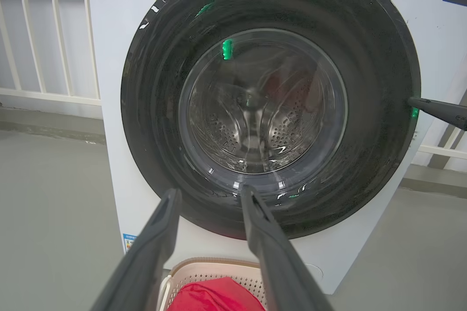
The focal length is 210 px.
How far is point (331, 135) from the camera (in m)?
0.377
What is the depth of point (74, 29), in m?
1.067
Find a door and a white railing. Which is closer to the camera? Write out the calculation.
Door: pixel (147, 110), depth ~ 36.2 cm
White railing: pixel (32, 44), depth ~ 108.1 cm
Compare the depths: 36.2 < 108.1
Answer: door
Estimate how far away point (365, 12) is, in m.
0.261
